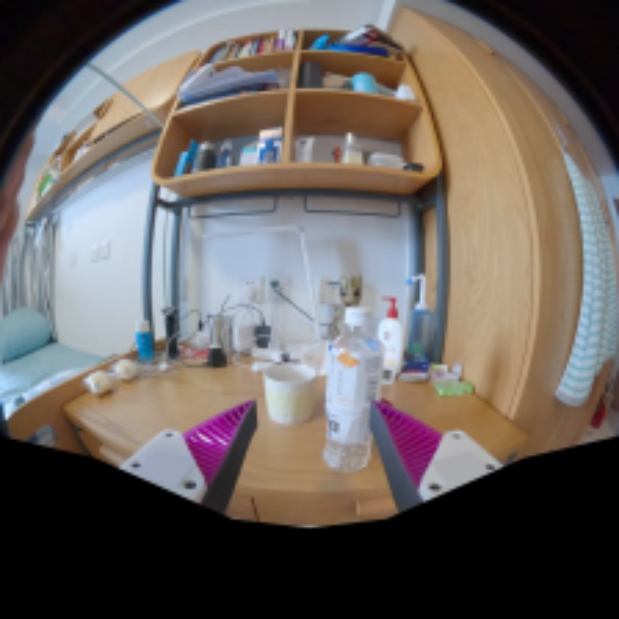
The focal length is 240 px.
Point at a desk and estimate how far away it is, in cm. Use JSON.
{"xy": [167, 415], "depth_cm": 34.7}
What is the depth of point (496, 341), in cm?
36.9
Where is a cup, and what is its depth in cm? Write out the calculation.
Location: (288, 393)
Edges: (266, 393), (316, 393)
Span in pixels = 316 - 266 = 50 px
Real span ≈ 7.9 cm
Distance = focal length * real span / span in pixels = 240 * 7.9 / 50 = 37.9 cm
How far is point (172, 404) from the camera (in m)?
0.390
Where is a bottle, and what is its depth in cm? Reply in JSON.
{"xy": [352, 396], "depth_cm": 22.8}
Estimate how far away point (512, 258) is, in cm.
31.4
